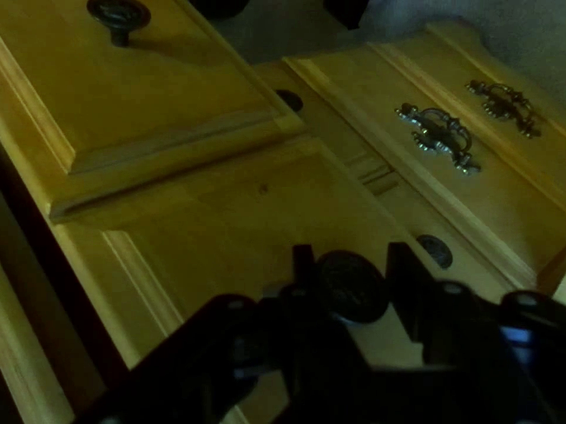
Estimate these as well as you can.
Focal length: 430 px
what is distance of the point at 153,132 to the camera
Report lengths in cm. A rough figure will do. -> 22
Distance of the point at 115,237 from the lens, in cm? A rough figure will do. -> 19
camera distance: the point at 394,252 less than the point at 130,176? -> yes
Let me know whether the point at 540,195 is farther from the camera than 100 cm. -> no
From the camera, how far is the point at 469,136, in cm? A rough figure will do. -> 43
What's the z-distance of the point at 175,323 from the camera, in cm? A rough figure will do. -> 17
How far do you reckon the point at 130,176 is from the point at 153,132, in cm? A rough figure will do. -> 3
